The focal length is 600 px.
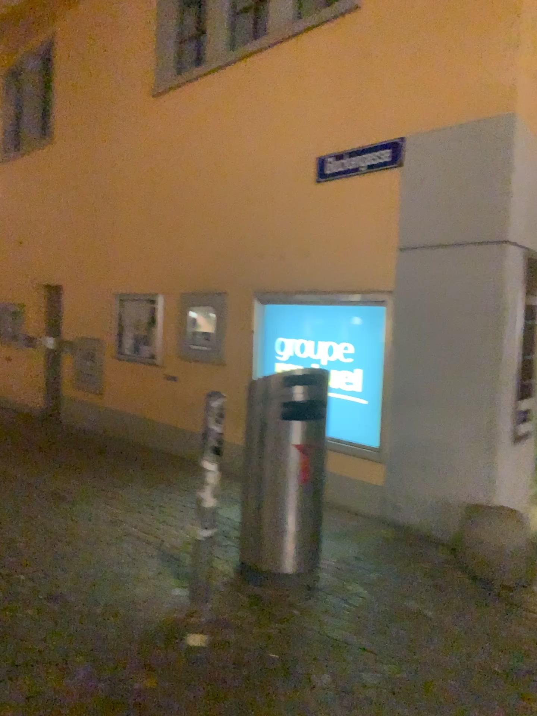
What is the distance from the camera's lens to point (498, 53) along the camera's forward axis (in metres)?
3.87

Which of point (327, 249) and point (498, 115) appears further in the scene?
point (327, 249)

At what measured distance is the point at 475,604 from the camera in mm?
3340

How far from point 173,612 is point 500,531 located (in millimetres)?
2020

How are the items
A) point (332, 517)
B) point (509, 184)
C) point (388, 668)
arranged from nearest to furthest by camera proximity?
point (388, 668) → point (509, 184) → point (332, 517)

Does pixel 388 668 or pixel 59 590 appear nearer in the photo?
pixel 388 668

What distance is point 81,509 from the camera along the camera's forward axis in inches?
187

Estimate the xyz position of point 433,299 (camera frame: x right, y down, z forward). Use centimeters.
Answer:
(117, -36, 422)

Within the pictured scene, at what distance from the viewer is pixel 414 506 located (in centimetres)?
434

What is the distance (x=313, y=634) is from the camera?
2.95 metres

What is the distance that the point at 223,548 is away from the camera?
3830 mm

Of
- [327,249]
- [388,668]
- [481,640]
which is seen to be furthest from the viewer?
[327,249]

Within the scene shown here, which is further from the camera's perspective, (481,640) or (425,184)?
(425,184)

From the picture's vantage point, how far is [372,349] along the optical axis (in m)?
4.73

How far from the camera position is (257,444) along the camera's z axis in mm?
3504

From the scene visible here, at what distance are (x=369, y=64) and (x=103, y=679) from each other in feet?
14.4

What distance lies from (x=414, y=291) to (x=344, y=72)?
189cm

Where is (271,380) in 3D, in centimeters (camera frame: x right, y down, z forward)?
(2, 17, 341)

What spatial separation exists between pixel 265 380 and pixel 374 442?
164cm

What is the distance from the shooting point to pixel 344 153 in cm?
477

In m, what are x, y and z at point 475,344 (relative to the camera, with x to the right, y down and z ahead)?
(1.39, -0.04, 3.99)

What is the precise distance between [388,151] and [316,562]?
2.97 meters

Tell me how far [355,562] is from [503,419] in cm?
133
